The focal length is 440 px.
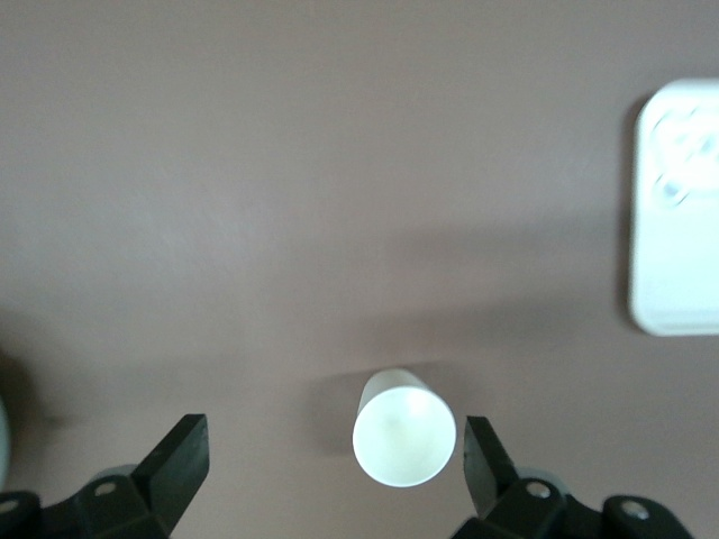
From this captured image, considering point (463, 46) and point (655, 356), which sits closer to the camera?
point (463, 46)

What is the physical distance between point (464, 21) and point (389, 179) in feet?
0.492

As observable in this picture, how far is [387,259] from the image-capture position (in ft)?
1.286

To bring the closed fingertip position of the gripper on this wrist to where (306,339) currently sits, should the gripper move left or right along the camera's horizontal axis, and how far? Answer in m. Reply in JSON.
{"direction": "left", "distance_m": 0.041}

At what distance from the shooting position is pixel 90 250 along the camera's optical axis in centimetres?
38.2

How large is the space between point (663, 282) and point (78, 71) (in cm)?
55.2

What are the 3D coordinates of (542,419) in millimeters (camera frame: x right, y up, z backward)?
(170, -138, -411)

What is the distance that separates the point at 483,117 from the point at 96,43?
338 millimetres

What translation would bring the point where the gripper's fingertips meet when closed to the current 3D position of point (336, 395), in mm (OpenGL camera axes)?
(-14, -50, -238)

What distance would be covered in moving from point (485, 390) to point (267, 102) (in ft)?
1.068

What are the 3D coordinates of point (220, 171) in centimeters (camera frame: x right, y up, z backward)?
(-12.4, 9.0, -38.0)

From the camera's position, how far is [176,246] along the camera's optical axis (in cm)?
38.5

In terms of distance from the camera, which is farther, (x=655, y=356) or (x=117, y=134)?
(x=655, y=356)

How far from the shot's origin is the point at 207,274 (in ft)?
1.273

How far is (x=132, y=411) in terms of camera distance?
1.304 feet

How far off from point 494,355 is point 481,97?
233mm

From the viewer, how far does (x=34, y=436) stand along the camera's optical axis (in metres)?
0.397

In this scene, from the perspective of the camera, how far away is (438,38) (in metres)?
0.375

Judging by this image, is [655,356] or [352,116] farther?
[655,356]

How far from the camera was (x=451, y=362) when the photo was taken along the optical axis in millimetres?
403

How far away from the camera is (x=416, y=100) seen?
1.246 ft

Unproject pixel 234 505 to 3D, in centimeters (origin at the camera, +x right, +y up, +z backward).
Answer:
(-12.2, -21.9, -40.9)

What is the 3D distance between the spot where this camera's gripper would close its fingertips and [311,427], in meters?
0.256

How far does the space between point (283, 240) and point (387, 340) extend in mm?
130

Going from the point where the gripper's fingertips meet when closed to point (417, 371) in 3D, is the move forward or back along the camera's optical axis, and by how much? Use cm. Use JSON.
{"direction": "forward", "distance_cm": 23.9}
